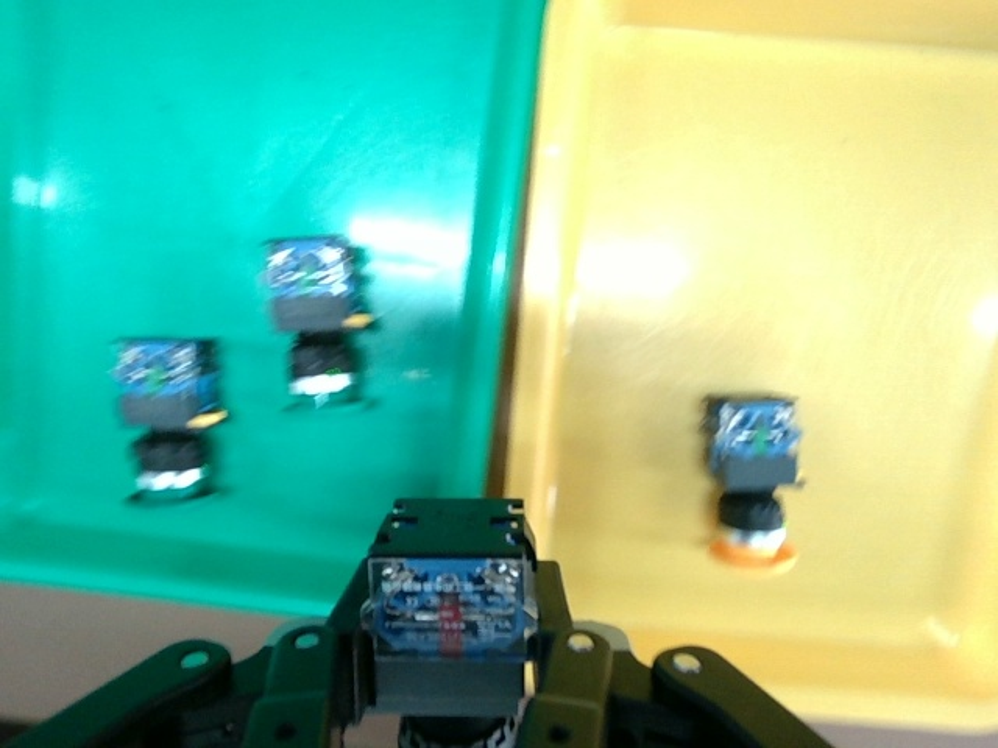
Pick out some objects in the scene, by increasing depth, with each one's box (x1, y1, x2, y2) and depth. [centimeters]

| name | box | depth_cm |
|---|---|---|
| green plastic tray | [0, 0, 544, 614] | 27.4 |
| yellow plastic tray | [507, 0, 998, 731] | 27.7 |

